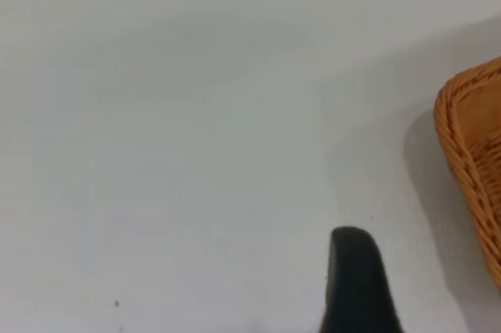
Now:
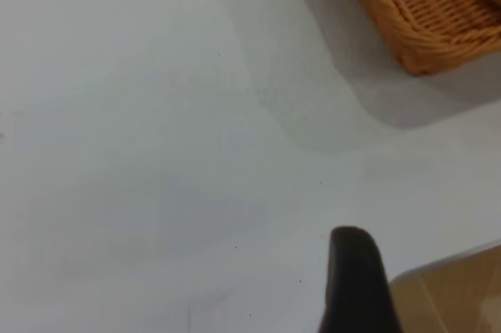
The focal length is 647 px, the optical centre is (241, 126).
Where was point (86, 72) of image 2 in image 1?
[198, 265]
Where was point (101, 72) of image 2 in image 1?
[212, 267]
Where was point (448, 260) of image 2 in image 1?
out of view
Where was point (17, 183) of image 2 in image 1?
out of view
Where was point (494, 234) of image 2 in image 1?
out of view
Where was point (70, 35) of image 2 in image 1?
[184, 221]
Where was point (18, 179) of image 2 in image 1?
out of view
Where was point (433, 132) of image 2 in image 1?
out of view
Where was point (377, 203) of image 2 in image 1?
out of view
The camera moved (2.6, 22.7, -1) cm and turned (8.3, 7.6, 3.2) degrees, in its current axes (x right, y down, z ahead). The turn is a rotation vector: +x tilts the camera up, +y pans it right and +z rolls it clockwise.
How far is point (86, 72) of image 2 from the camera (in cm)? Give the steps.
Same point in image 1: (198, 265)
Lens distortion: small
Without the rotation = (198, 265) rotated by (-8.3, -7.6, -3.2) degrees = (118, 375)
Shift in y = 375 - 72 = 303 px
Pixels from centre = 375 - 126 = 249 px
Depth = (focal length × move down - pixels from centre × move ahead) / shift = (647 × 22.7 - 249 × (-1)) / 303 = (14686.9 - (-249)) / 303 = 14935.9 / 303 = 49.3 cm
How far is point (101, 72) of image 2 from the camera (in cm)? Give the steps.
Same point in image 1: (212, 267)
Lens distortion: small
Without the rotation = (212, 267) rotated by (-8.3, -7.6, -3.2) degrees = (133, 376)
Shift in y = 376 - 72 = 304 px
Pixels from centre = 376 - 126 = 250 px
Depth = (focal length × move down - pixels from centre × move ahead) / shift = (647 × 22.7 - 250 × (-1)) / 304 = (14686.9 - (-250)) / 304 = 14936.9 / 304 = 49.1 cm
